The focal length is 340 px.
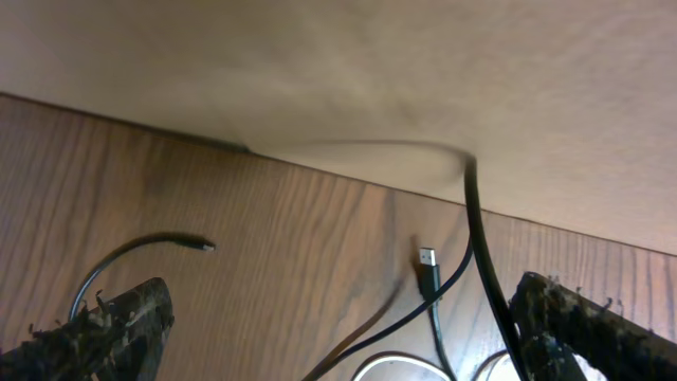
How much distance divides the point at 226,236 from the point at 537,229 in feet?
0.832

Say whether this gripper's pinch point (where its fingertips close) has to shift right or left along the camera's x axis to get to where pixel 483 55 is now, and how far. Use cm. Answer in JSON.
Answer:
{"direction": "right", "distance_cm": 3.8}

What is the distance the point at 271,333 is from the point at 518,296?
216 millimetres

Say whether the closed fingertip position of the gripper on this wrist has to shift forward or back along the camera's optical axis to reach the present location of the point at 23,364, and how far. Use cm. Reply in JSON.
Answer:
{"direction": "back", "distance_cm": 3.8}

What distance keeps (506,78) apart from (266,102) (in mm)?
105

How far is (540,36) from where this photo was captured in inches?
2.96

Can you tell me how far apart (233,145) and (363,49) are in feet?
0.668

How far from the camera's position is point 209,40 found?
116mm

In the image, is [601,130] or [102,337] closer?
[102,337]

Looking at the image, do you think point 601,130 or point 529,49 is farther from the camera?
point 601,130

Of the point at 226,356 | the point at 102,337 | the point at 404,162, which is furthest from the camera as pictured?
the point at 226,356

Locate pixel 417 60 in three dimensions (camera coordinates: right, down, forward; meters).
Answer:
(0.023, -0.036, 0.097)

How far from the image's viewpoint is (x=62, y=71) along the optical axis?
196mm

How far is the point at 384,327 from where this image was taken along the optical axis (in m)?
0.266

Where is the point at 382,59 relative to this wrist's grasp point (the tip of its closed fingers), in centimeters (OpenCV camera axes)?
(1.4, -7.3, 0.6)

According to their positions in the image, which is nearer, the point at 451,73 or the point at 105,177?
the point at 451,73

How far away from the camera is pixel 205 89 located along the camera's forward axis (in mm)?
165

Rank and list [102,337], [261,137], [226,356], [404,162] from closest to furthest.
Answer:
[102,337], [404,162], [261,137], [226,356]

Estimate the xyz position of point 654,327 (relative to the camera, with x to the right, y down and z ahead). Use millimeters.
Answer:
(251, 109, 268)

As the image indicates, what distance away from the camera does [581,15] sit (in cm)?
6.7

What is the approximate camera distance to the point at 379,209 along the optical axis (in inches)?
11.09

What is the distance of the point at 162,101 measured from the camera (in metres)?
0.206

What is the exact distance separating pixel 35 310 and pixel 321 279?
22.6cm

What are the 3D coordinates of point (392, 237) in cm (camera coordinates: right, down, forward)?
(4.7, 3.9, 27.8)

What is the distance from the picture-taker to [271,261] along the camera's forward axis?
27.4 cm

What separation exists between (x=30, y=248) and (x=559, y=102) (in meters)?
0.366

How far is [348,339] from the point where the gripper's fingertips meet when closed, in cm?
18.9
